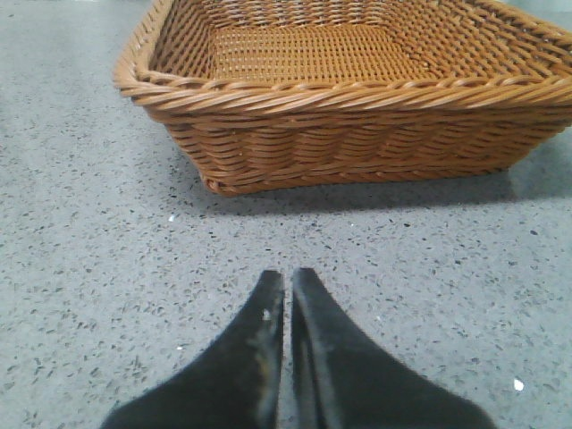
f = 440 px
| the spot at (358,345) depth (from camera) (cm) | 7.5 |
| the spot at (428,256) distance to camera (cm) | 19.4 |
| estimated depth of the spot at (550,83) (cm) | 18.6 |
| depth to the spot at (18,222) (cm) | 20.4 |
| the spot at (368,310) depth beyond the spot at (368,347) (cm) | 9.4 |
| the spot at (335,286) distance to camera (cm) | 17.8 |
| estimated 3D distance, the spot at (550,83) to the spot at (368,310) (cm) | 12.2 |
